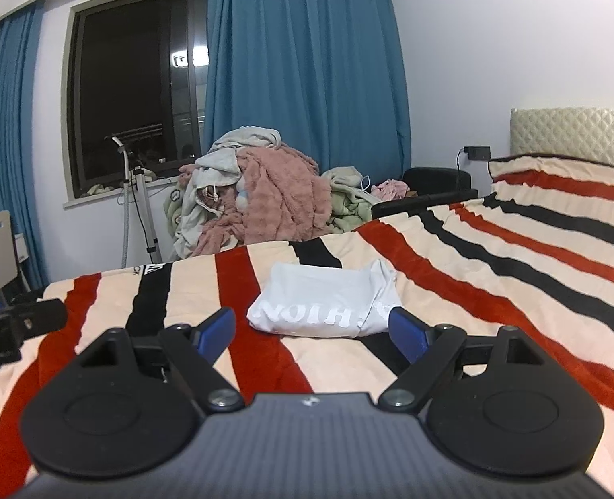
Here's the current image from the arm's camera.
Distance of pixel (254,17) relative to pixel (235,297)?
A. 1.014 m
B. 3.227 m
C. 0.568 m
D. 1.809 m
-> D.
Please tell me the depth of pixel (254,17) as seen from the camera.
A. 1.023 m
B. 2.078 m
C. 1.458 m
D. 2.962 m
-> C.
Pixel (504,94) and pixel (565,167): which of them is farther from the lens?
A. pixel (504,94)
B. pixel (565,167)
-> A.
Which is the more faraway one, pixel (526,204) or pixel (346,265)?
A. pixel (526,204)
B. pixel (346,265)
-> A.
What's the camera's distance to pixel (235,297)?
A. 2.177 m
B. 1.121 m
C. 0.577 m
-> C.
